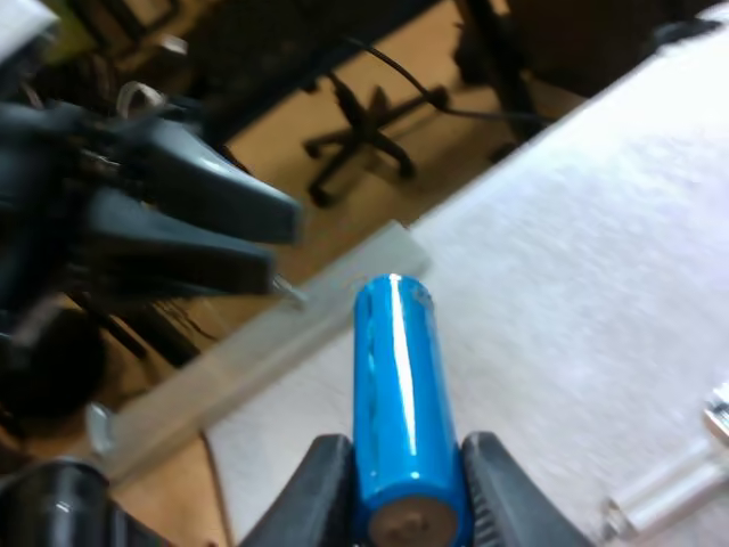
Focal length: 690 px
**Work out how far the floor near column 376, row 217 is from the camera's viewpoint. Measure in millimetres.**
2230 millimeters.

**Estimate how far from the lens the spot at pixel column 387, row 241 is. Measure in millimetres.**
681 millimeters.

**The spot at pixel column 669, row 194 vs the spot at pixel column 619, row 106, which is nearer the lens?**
The spot at pixel column 669, row 194.

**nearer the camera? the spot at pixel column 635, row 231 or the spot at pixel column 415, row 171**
The spot at pixel column 635, row 231.

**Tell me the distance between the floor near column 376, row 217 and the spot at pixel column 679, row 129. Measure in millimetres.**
1652 millimeters.

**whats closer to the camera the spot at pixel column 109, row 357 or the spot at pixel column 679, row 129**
The spot at pixel column 679, row 129.

